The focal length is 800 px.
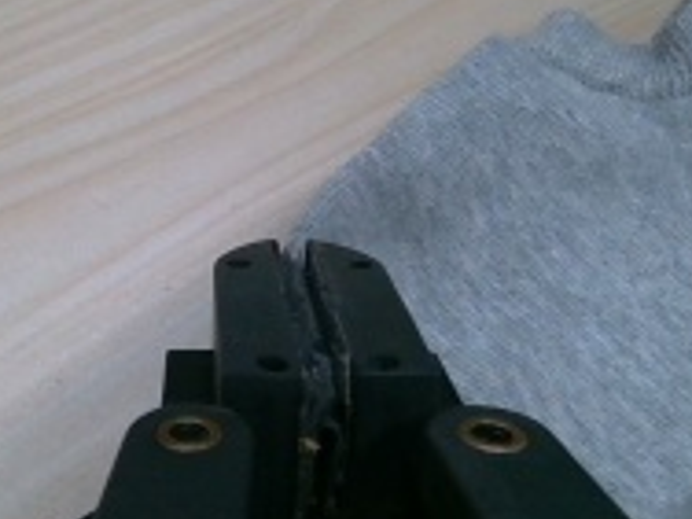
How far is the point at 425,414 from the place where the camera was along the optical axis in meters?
0.08

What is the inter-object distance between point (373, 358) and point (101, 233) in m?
0.12

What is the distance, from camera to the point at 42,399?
15.7cm

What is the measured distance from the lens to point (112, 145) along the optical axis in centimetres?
19.7

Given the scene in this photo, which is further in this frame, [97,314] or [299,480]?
[97,314]

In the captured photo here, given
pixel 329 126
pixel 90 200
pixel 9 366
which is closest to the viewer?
pixel 9 366

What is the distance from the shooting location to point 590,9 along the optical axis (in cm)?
26.9

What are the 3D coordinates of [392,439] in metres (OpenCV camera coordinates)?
(0.004, 0.017, 0.078)

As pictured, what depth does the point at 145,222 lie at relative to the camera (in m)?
0.19

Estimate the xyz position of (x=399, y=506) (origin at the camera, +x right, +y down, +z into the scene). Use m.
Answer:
(0.005, 0.024, 0.078)

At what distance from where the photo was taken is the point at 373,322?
0.283ft

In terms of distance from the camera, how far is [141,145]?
199 mm

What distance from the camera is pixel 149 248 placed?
0.18 m

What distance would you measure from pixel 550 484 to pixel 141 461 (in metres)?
0.03

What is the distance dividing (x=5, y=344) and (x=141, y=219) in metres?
0.04

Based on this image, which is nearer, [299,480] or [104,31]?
[299,480]

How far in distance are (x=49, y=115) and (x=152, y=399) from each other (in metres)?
0.08
